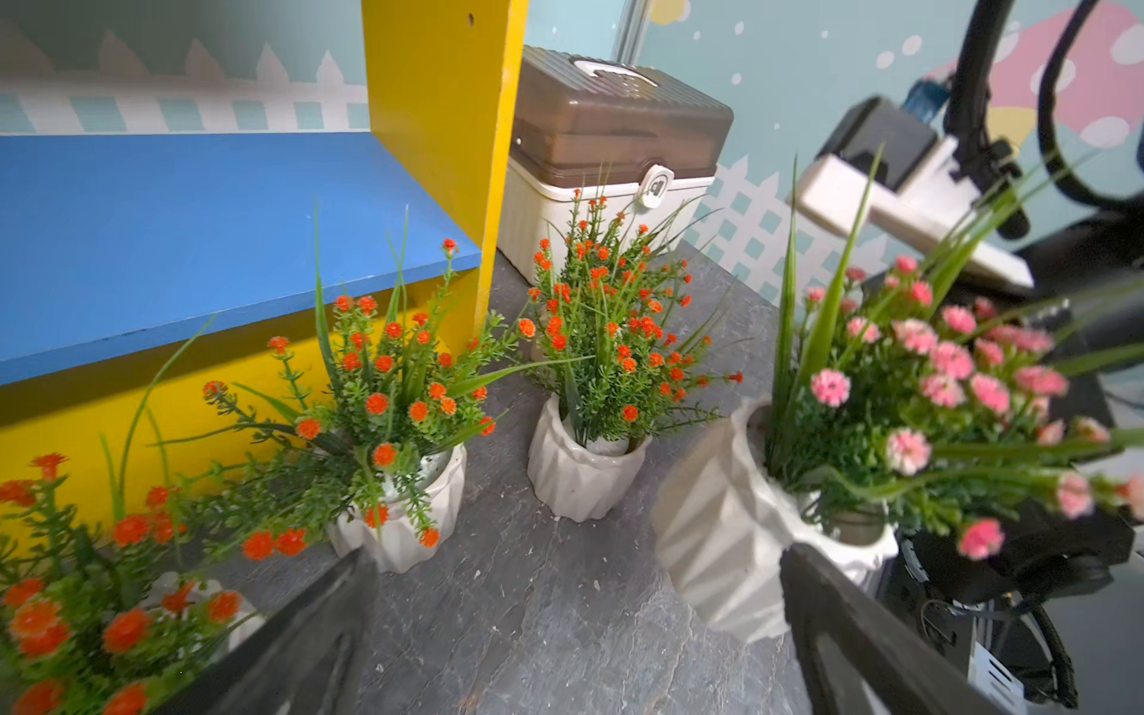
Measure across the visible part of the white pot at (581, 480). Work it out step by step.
True span ~ 8.1 cm
Edge pixels: (532, 443), (627, 488)
Apparent span = sqrt((627 - 532)**2 + (488 - 443)**2) = 105 px
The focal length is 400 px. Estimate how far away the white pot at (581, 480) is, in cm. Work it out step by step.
Distance = focal length * true span / apparent span = 400 * 8.1 / 105 = 30.9 cm
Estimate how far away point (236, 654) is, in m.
0.07
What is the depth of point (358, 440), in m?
0.18
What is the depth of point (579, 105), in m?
0.40
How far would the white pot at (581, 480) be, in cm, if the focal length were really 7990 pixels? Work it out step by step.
Distance = focal length * true span / apparent span = 7990 * 8.1 / 105 = 616.4 cm
